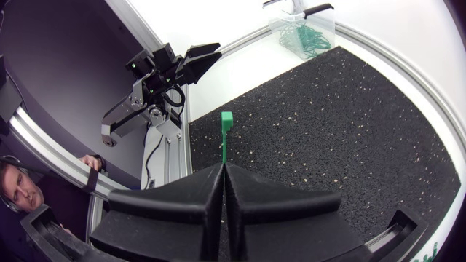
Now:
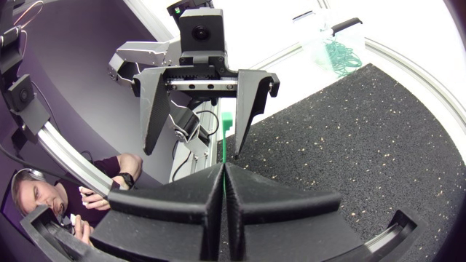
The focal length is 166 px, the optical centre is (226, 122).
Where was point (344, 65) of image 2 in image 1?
[313, 47]
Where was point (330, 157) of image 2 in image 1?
[306, 130]
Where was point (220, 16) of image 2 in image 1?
moved
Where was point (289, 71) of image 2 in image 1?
[258, 53]
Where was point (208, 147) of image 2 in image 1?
[180, 129]
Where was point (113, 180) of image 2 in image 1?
[90, 167]
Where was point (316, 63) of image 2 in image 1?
[285, 46]
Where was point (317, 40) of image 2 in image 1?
[287, 24]
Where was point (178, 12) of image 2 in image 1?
moved
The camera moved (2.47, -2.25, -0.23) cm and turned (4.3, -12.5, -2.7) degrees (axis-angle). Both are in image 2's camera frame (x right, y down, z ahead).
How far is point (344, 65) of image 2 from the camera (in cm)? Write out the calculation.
Same point in image 1: (313, 47)
Lens distortion: too large to triangulate
Estimated depth ≈ 38.3 cm
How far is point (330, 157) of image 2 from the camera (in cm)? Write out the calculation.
Same point in image 1: (306, 130)
Lens distortion: too large to triangulate
Estimated depth ≈ 28.5 cm
